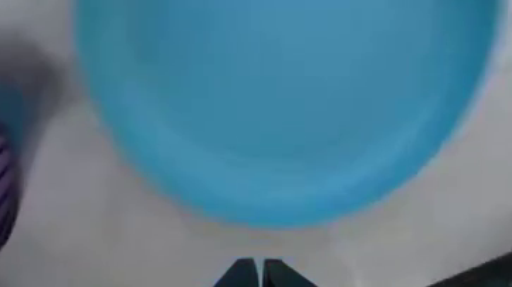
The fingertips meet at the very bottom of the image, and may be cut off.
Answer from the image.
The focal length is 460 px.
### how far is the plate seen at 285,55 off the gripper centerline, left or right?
Right 1.4in.

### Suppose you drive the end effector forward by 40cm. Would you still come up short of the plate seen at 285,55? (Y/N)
N.

